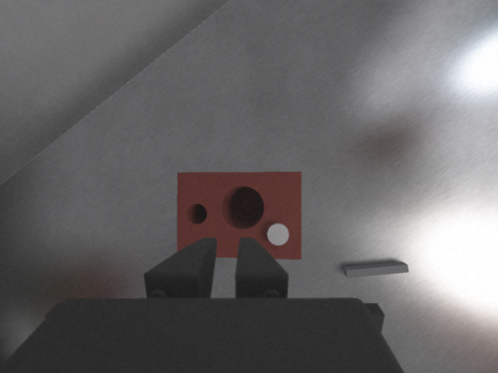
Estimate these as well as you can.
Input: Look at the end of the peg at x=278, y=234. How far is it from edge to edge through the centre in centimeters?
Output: about 2.1 cm
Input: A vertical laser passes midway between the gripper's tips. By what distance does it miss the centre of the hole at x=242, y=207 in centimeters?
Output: about 1.2 cm
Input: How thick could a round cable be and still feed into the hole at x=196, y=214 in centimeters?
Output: about 2.1 cm
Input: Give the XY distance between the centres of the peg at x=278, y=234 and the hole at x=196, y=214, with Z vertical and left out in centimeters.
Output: about 8.5 cm
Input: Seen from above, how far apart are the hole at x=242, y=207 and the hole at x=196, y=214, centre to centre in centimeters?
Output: about 4.8 cm
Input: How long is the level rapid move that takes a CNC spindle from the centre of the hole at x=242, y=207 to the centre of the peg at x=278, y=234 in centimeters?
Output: about 4.4 cm
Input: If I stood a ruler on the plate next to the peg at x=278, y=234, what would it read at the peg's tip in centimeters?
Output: about 0.8 cm
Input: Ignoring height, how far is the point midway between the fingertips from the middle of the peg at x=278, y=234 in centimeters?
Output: about 3.2 cm
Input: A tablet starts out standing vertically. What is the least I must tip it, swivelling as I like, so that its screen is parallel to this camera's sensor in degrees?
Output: about 85 deg
